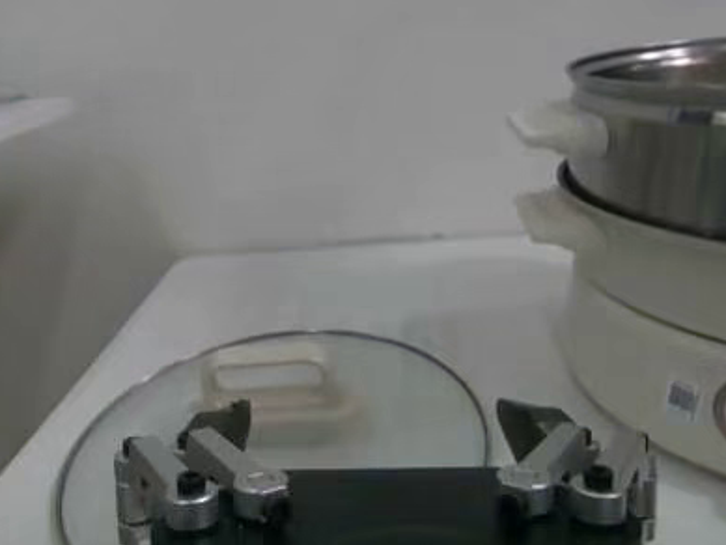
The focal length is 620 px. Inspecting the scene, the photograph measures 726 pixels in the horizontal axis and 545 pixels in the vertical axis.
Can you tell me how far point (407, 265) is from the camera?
682mm

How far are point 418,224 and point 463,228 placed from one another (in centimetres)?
5.4

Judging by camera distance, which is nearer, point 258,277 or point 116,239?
point 258,277

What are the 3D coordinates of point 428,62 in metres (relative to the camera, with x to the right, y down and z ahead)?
(0.070, -0.229, 0.674)

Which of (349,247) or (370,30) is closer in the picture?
(370,30)

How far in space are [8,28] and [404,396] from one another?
0.601 meters

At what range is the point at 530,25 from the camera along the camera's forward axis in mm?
657

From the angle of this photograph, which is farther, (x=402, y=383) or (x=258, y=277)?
(x=258, y=277)

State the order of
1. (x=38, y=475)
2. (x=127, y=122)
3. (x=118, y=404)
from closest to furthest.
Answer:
(x=38, y=475), (x=118, y=404), (x=127, y=122)

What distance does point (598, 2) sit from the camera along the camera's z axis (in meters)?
0.648

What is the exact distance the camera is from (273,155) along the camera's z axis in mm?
717

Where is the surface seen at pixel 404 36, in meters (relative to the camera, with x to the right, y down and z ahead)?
(0.043, -0.254, 0.665)

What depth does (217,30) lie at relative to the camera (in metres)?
0.665

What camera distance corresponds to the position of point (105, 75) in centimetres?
68.5

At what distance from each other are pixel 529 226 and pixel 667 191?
0.098 metres

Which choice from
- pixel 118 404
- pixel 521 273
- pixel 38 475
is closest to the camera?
pixel 38 475

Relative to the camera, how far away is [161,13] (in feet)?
2.164

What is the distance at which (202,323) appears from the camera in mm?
586

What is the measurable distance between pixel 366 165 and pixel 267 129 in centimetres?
12.1

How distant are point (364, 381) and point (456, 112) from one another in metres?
0.362

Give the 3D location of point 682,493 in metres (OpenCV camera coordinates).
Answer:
(0.175, 0.121, 0.344)

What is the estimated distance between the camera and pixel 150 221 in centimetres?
74.9

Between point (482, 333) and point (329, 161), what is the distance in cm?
29.5
